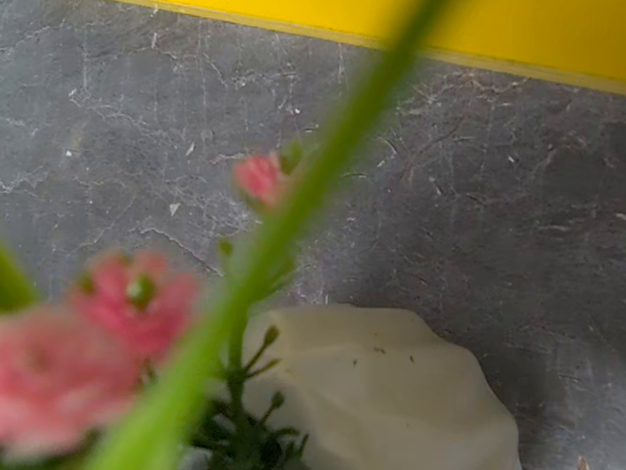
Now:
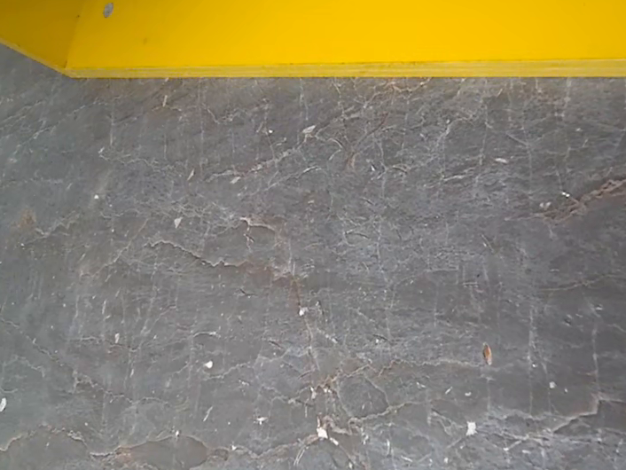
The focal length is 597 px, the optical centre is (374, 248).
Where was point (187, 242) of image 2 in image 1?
[186, 237]
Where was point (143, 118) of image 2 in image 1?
[126, 59]
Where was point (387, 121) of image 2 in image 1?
[462, 129]
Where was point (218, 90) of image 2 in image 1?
[226, 40]
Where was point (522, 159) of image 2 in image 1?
out of view
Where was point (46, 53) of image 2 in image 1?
out of view
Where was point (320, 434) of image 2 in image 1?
out of view
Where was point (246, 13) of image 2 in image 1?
out of view
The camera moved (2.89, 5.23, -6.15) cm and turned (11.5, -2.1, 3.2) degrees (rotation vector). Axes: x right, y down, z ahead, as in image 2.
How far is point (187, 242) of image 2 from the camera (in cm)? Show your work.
Same point in image 1: (186, 237)
Lens distortion: small
Corrected for the turn = (186, 237) rotated by (-11.5, 2.1, -3.2) degrees = (210, 368)
Shift in y = 368 - 242 = 126 px
Pixels from centre = 368 - 248 = 120 px
Depth = (focal length * move down - pixels from centre * move ahead) / shift = (597 * 5.23 - 120 * (-6.15)) / 126 = (3122.31 - (-738)) / 126 = 3860.31 / 126 = 30.6 cm
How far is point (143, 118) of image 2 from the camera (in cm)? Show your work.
Same point in image 1: (126, 59)
Lens distortion: small, but non-square pixels can throw off triangulation
Depth by eye ≈ 34.6 cm
